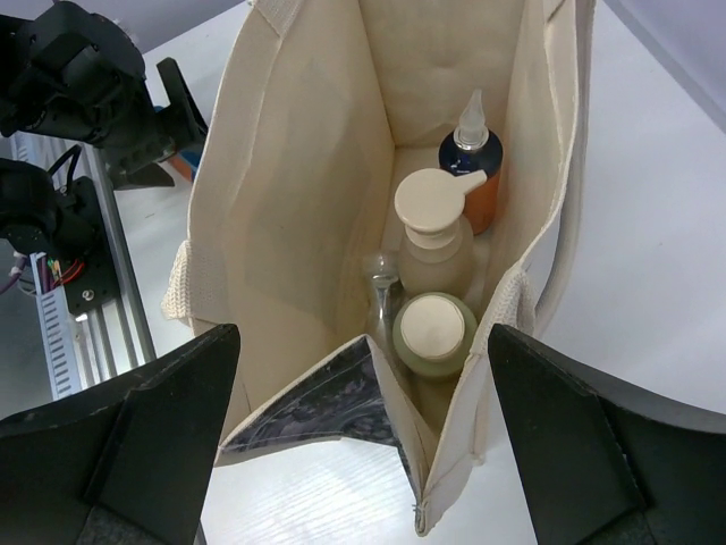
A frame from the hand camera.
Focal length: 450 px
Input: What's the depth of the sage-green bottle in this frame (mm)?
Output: 329 mm
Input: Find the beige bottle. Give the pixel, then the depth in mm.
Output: column 431, row 233, 306 mm
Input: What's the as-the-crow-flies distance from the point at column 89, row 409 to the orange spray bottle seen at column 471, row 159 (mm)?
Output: 350 mm
